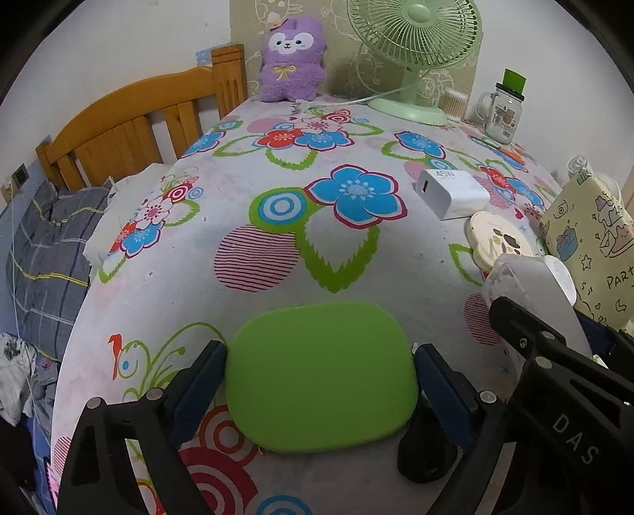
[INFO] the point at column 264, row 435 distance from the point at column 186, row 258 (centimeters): 12
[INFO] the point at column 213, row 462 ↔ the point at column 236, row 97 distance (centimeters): 62
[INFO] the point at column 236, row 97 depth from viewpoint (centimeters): 43
